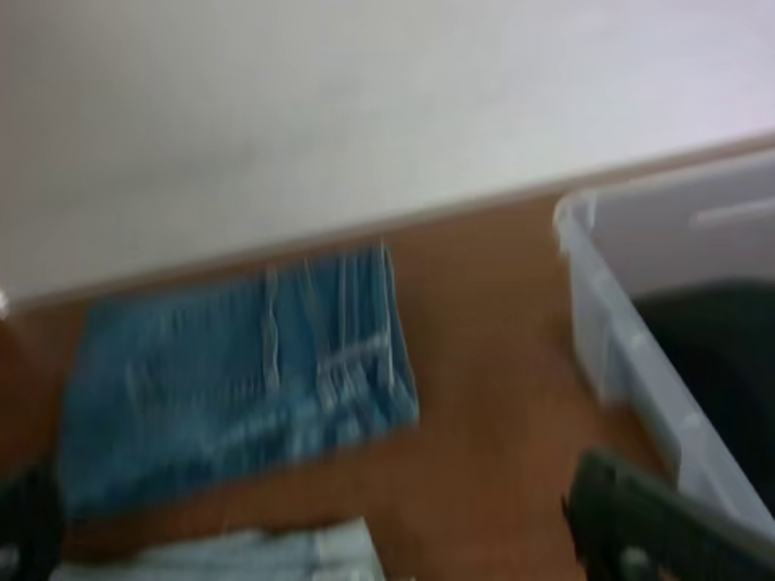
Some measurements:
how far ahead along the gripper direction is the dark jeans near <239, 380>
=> Approx. 29.2 centimeters
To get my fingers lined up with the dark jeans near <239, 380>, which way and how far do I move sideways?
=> Left: 6.9 centimeters
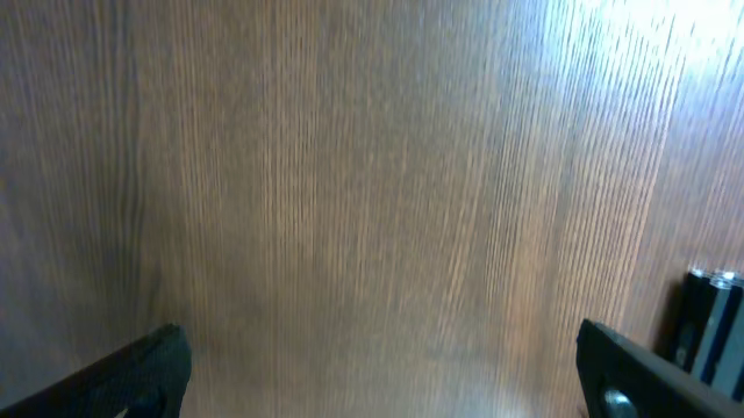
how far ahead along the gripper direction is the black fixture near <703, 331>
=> Approx. 9.3 centimeters
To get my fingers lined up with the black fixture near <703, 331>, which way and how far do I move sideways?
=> Right: 18.9 centimeters
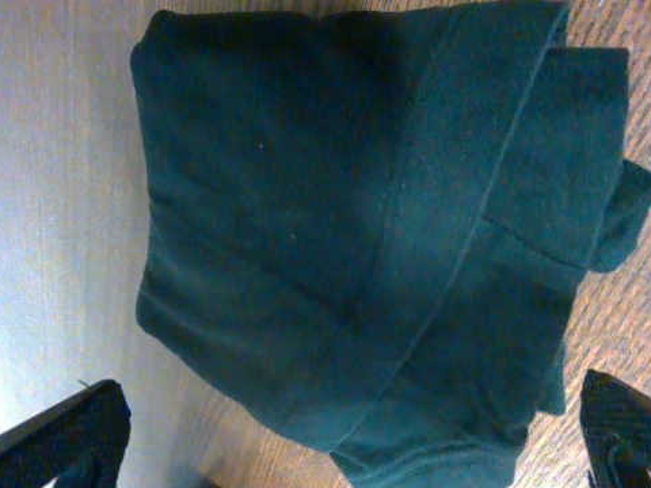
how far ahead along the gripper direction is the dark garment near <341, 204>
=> Approx. 6.0 centimeters
